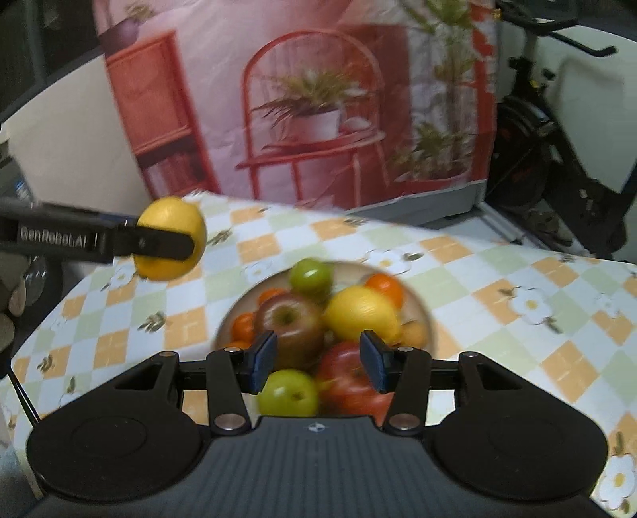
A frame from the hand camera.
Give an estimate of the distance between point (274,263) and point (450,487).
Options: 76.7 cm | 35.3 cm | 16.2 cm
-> 35.3 cm
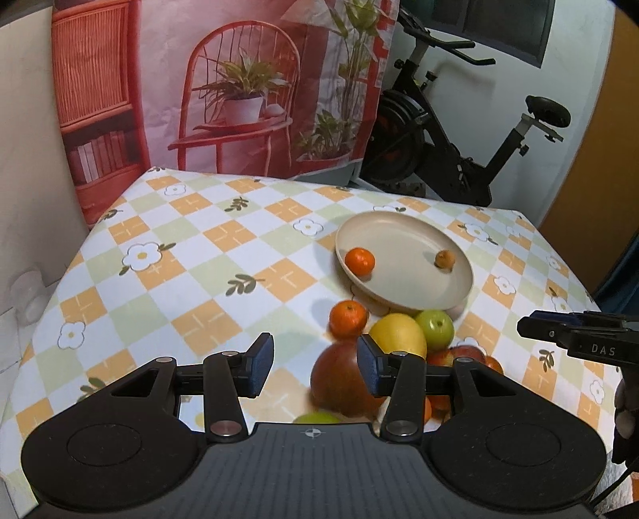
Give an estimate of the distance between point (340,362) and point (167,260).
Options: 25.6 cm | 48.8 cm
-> 25.6 cm
